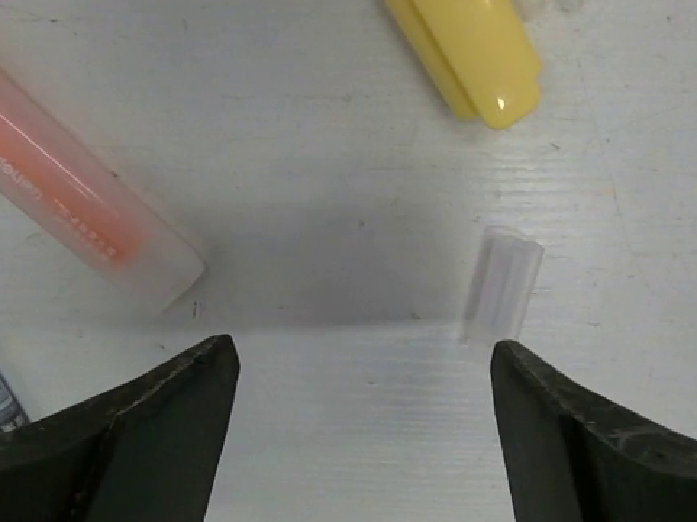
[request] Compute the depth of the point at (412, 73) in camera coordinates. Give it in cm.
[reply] roughly 15 centimetres
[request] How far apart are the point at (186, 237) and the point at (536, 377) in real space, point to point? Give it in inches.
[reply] roughly 4 inches
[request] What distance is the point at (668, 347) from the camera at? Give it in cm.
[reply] roughly 18 centimetres
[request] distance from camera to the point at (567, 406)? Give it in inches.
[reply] roughly 4 inches
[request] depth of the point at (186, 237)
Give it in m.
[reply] roughly 0.17 metres
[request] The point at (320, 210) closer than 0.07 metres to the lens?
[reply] no
